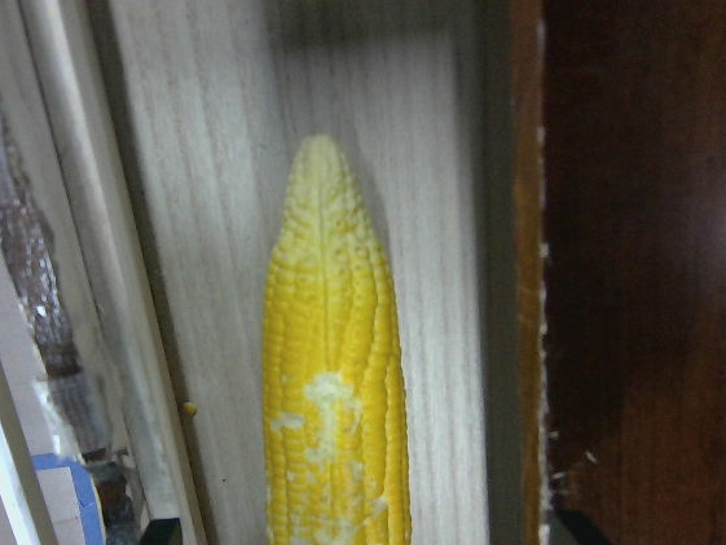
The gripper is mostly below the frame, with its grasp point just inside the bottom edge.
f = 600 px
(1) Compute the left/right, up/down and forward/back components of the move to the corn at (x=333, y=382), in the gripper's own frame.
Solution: left 0.7 cm, then up 3.5 cm, then forward 1.9 cm
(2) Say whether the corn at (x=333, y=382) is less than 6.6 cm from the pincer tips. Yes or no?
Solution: yes
